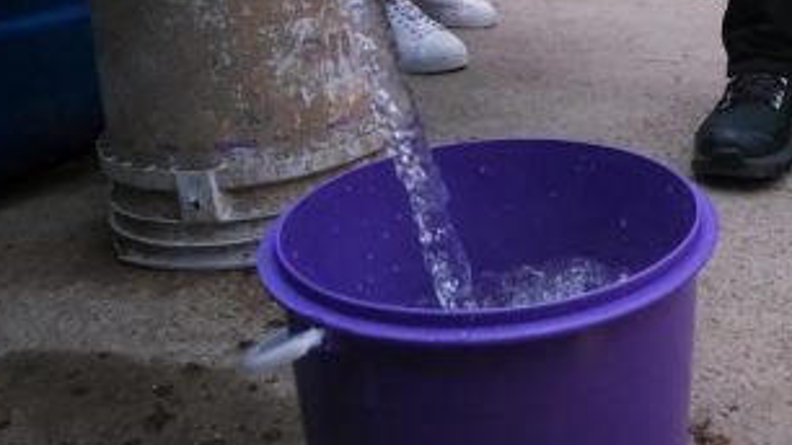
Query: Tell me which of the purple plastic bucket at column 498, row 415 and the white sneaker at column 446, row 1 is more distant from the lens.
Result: the white sneaker
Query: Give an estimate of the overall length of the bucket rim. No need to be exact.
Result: approx. 10 inches
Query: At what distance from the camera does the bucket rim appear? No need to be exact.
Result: approx. 34 inches
